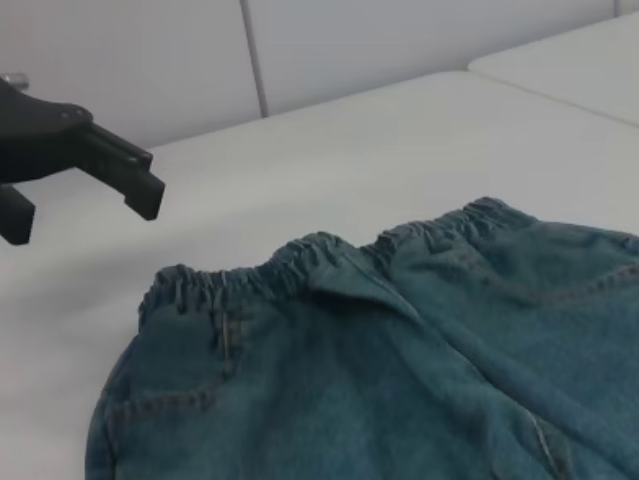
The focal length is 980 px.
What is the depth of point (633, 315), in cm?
47.0
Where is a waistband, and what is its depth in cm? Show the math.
Position in the image: (281, 278)
Opposite edges: (142, 303), (525, 214)
Size in pixels = sqrt((525 - 142)**2 + (303 - 214)**2) = 393 px
True size ~ 23.2 cm
Depth = focal length * true size / size in pixels = 980 * 23.2 / 393 = 57.9 cm
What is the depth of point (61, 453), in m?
0.456
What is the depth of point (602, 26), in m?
0.984
